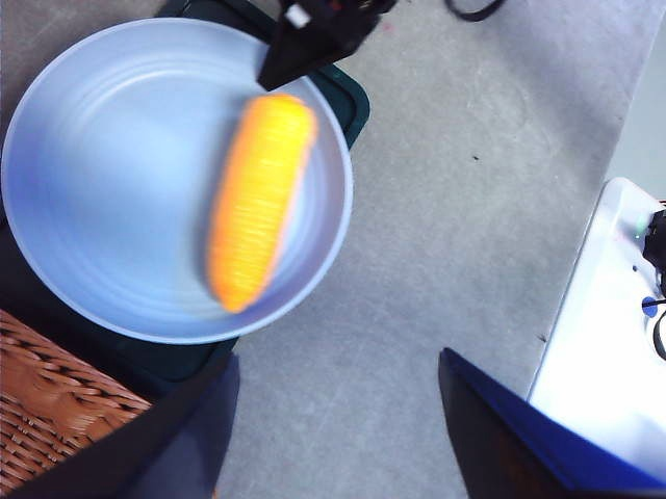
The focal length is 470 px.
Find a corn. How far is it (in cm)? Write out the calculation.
Location: (257, 197)
Opposite edges: (223, 306), (287, 94)
Size in the image = sqrt((287 - 223)^2 + (306 - 94)^2) = 221 px
Real size ≈ 14.5 cm
Depth = focal length * real size / size in the image = 470 * 14.5 / 221 = 30.8 cm
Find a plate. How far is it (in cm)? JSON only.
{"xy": [95, 176], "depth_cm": 30.6}
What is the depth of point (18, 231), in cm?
26.8
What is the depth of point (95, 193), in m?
0.304
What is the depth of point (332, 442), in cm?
32.7
